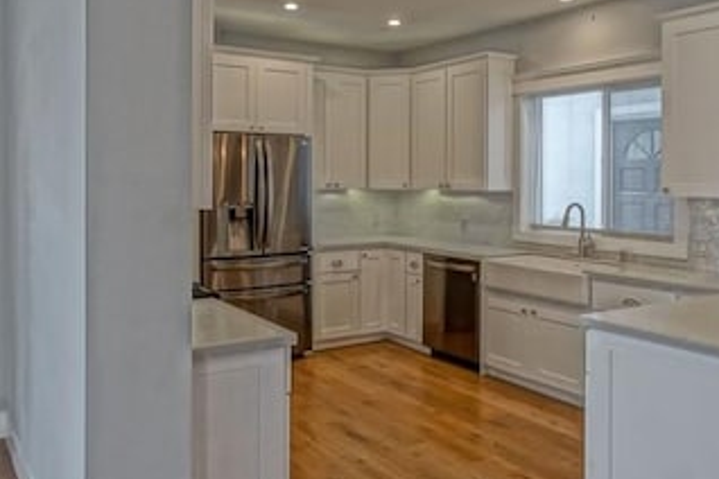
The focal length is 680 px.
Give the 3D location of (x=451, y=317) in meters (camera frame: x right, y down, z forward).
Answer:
(0.71, 0.58, 5.59)

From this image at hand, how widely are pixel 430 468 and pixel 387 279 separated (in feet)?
8.71

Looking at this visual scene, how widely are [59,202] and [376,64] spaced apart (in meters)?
5.02

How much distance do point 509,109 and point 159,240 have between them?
414cm

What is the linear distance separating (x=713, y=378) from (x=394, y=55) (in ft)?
16.5

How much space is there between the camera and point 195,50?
2215 mm

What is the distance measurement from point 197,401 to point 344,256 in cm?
364

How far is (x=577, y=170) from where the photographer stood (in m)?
5.43

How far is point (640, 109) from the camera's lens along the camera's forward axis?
194 inches

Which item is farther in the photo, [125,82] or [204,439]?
[204,439]

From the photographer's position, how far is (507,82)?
5603 mm

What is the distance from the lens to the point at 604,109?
5.15 m

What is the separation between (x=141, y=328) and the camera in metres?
2.11

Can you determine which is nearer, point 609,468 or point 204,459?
point 204,459

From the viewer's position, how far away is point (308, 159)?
5.65 metres

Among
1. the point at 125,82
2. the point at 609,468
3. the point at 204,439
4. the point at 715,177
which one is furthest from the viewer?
the point at 715,177

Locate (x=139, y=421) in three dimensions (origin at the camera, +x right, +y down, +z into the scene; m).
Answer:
(-0.69, 0.55, 2.14)

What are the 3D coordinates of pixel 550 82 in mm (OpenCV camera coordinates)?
(1490, -1258, 5334)

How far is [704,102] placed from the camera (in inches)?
162

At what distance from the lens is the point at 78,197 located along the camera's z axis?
6.68 ft

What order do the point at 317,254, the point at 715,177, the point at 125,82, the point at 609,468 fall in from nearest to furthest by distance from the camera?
the point at 125,82 → the point at 609,468 → the point at 715,177 → the point at 317,254

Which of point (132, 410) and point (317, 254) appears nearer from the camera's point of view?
point (132, 410)

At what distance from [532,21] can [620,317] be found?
3339mm
